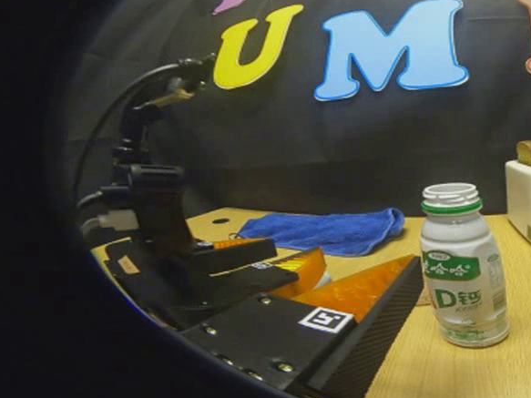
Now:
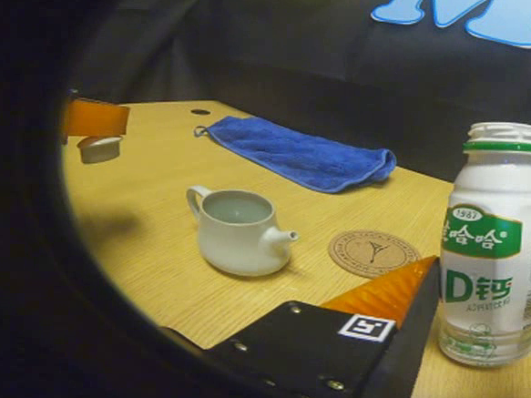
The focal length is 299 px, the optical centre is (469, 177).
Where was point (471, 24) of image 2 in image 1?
[402, 79]
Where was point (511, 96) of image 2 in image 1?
[468, 130]
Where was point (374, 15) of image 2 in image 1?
[317, 96]
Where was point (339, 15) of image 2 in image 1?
[287, 104]
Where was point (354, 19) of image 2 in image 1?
[303, 104]
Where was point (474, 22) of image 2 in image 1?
[404, 76]
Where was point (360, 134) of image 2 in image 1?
[355, 205]
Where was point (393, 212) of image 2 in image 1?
hidden
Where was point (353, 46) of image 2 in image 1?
[316, 131]
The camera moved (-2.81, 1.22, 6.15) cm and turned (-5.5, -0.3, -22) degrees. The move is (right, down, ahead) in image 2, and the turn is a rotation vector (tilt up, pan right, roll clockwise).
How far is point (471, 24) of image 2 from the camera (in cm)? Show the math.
Same point in image 1: (402, 79)
Lens distortion: too large to triangulate
Estimated depth ≈ 53.5 cm
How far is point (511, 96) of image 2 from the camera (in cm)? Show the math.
Same point in image 1: (468, 130)
Lens distortion: too large to triangulate
Estimated depth ≈ 57.0 cm
